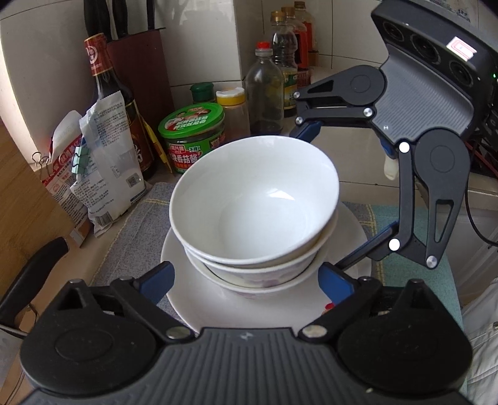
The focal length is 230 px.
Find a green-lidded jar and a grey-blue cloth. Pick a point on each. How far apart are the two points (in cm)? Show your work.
Green-lidded jar: pixel (193, 137), depth ≈ 30.3 cm
Grey-blue cloth: pixel (136, 224), depth ≈ 27.8 cm
Difference across the image ≈ 13.8 cm
Depth difference = 30.3 − 27.8 = 2.5 cm
Total distance = √(difference across the image² + depth difference²) = √(13.8² + 2.5²) = 14.0 cm
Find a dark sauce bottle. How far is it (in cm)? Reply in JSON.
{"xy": [105, 81], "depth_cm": 23.8}
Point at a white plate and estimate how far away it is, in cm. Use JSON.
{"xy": [199, 308], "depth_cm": 17.0}
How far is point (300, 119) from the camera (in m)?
0.185
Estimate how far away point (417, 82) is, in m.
0.112
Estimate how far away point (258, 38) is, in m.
0.402
